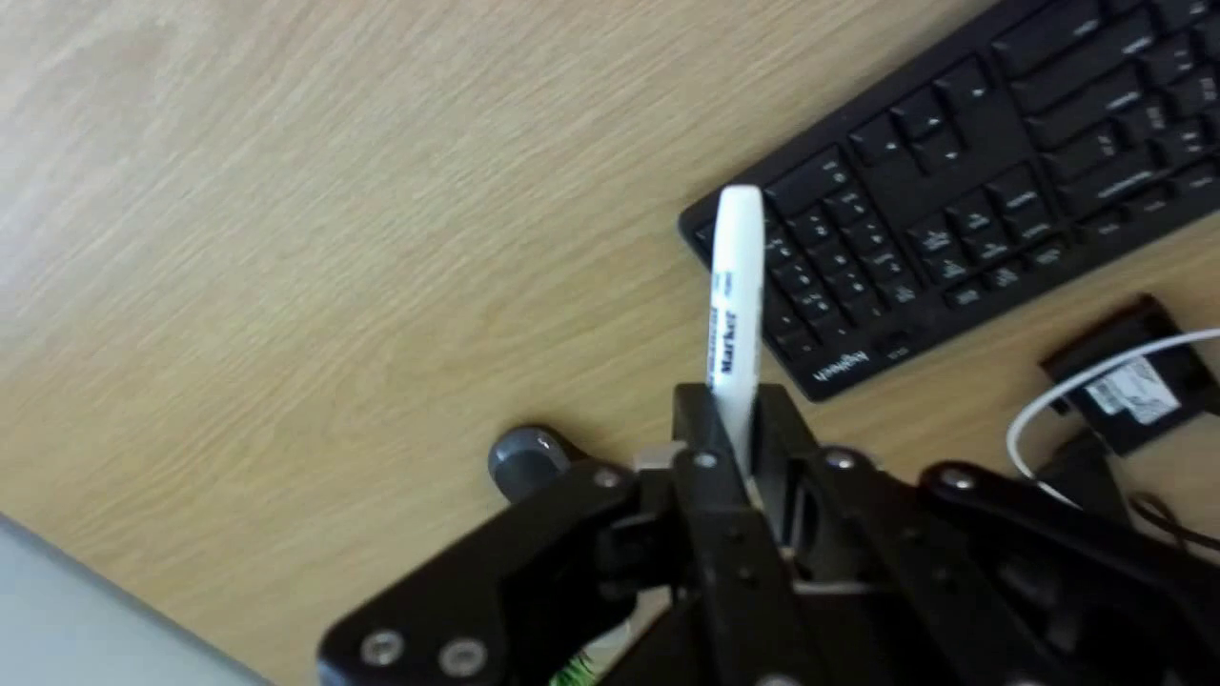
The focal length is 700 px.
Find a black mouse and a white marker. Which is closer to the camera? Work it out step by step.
Black mouse: pixel (531, 455), depth ≈ 44.2 cm
White marker: pixel (735, 322), depth ≈ 16.0 cm
Depths: 16.0 < 44.2
Closer: white marker
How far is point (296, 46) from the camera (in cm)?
32.7
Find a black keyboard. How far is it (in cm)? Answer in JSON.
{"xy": [1018, 160], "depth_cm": 31.9}
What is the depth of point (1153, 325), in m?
0.373
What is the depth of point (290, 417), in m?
0.468
